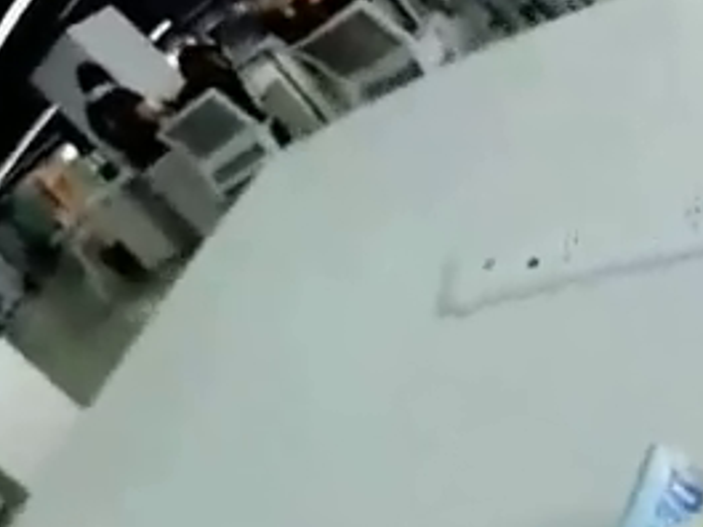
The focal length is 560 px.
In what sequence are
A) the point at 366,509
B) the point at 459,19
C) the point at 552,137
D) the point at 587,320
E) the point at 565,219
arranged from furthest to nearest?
1. the point at 459,19
2. the point at 552,137
3. the point at 565,219
4. the point at 587,320
5. the point at 366,509

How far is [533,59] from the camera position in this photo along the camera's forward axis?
0.66 m

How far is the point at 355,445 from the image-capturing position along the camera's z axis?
0.30 m

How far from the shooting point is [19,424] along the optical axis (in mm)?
1674

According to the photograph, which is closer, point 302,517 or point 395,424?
point 302,517

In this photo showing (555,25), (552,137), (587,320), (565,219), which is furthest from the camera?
(555,25)

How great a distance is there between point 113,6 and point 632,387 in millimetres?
5792

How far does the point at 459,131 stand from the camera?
0.60 meters

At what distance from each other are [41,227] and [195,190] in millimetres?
2189

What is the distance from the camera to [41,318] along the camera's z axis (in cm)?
436.6

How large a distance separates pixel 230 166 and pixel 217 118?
306 millimetres

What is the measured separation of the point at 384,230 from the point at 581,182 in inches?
7.38

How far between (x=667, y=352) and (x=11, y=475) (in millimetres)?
1986

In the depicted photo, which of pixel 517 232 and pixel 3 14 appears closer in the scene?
pixel 517 232

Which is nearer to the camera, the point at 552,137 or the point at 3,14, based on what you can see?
the point at 552,137

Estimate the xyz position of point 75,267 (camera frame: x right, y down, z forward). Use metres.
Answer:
(-2.479, -0.041, 4.731)

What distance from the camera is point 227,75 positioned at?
302.2 cm

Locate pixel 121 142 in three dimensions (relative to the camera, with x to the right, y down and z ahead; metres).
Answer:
(-1.327, -0.791, 3.190)

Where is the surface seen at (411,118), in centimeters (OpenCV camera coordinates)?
(8.7, -19.4, 73.6)

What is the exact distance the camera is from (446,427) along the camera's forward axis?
27.5cm

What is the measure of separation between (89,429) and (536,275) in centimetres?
48.1

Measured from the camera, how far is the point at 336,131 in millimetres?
932

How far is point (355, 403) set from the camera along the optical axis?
0.33 meters
